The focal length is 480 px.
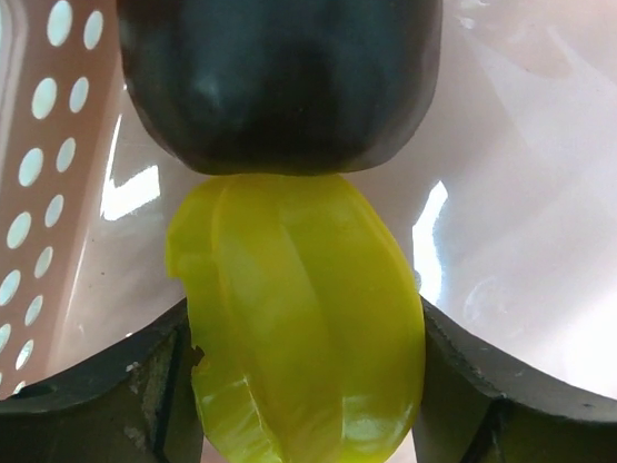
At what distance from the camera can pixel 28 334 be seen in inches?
5.14

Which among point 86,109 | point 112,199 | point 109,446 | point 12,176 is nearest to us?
point 109,446

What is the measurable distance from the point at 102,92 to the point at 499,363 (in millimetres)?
113

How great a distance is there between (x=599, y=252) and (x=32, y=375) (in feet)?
0.600

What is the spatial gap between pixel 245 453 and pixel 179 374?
25 mm

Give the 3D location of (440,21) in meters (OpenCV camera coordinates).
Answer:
(0.030, -0.047, 0.109)

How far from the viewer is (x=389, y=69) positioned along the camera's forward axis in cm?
9.3

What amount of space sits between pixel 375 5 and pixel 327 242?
46 mm

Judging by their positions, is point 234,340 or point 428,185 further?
point 428,185

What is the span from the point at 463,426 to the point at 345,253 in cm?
4.0

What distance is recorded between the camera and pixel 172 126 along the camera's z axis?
9.7 cm

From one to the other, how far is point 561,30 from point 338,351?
0.106 metres

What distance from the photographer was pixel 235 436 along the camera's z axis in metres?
0.107

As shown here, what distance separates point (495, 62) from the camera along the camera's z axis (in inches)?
5.24

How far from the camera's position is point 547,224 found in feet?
0.491

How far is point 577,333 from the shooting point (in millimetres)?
163

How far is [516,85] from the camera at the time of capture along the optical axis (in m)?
0.135

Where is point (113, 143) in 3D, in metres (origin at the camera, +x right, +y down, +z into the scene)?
(-0.054, -0.025, 0.133)

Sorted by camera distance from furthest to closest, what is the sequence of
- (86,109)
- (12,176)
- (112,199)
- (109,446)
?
(112,199) > (86,109) > (12,176) > (109,446)

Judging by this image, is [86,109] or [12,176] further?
[86,109]

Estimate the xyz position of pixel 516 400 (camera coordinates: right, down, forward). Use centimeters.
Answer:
(2.9, 2.4, 6.7)

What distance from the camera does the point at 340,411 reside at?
103mm
